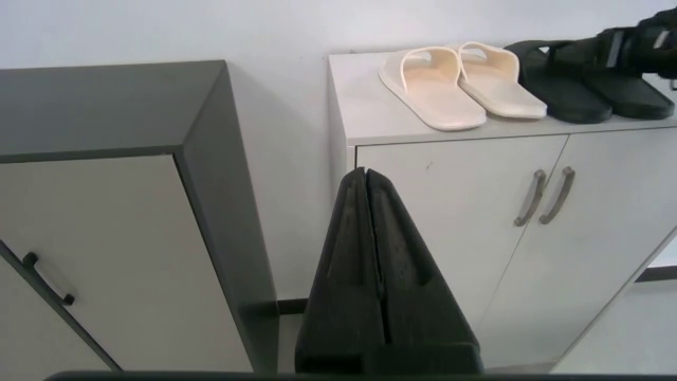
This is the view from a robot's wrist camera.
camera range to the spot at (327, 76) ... 561 mm.
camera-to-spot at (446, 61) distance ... 411 mm.
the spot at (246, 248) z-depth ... 590 mm.
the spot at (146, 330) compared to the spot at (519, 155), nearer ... The spot at (519, 155).
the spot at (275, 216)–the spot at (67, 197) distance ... 424 mm.
